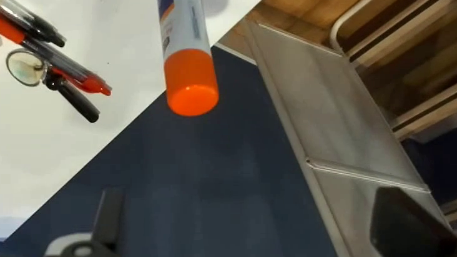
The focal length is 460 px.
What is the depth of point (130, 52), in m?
0.34
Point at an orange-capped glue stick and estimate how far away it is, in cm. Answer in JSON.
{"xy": [192, 88], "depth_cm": 22.7}
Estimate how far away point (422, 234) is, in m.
0.13
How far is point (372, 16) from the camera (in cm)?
128.0
